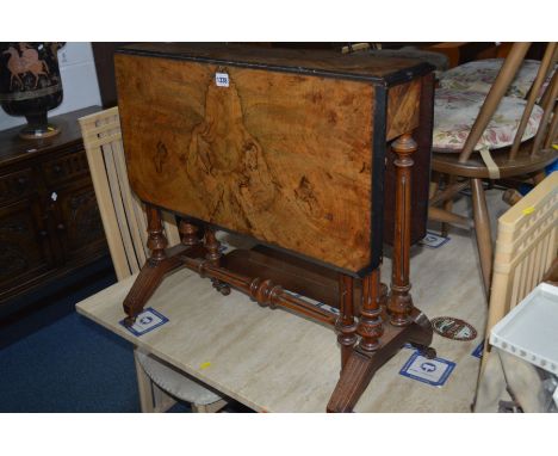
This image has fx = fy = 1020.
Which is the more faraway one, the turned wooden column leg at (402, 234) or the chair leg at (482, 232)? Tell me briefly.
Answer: The chair leg.
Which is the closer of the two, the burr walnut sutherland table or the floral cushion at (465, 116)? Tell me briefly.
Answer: the burr walnut sutherland table
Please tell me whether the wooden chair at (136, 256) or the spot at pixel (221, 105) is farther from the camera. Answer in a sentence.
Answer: I think the wooden chair at (136, 256).
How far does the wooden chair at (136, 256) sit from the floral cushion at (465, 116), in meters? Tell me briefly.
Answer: approx 1.18 m
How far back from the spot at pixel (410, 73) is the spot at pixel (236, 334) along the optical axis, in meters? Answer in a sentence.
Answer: It's 0.58 m deeper.
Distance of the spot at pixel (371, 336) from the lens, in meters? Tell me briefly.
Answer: 2.61 m or so.
